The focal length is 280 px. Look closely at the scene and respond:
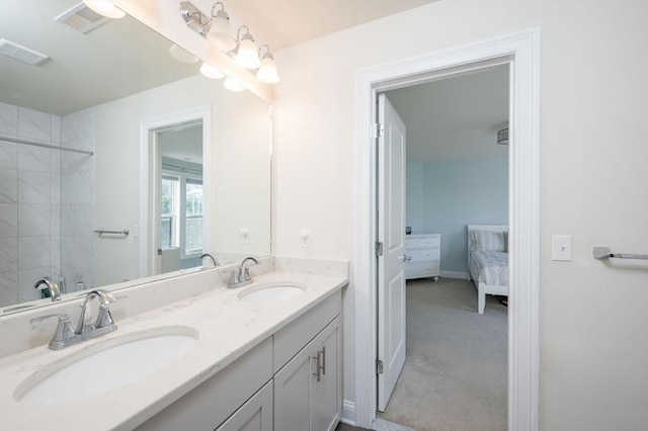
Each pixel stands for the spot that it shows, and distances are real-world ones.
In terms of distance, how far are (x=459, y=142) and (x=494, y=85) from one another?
6.06 ft

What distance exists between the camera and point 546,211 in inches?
49.3

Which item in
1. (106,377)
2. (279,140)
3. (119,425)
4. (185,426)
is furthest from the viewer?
(279,140)

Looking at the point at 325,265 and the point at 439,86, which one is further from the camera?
the point at 439,86

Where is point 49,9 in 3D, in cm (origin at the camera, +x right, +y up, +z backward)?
(-91, 69, -92)

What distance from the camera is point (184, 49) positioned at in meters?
1.33

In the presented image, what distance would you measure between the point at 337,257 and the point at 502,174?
15.7ft

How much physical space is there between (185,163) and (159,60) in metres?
0.48

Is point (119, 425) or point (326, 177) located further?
point (326, 177)

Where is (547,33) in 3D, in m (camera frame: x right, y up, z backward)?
(1.01, 0.82, -1.25)

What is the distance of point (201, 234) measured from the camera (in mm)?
1504

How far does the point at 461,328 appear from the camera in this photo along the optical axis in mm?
3010

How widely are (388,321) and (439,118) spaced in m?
2.54

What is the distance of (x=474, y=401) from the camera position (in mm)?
1852

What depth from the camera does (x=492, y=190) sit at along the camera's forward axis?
5188 mm

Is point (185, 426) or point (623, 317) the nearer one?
point (185, 426)

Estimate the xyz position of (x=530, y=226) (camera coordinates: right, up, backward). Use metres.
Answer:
(0.94, -0.05, -1.26)

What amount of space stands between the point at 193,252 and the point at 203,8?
1.23 meters

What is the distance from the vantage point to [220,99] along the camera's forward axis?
160 centimetres

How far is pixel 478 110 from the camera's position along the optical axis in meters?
3.01

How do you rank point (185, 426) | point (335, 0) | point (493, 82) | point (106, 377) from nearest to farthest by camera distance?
point (185, 426)
point (106, 377)
point (335, 0)
point (493, 82)

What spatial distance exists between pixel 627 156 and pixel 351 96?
1.29 metres

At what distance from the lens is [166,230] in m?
1.32
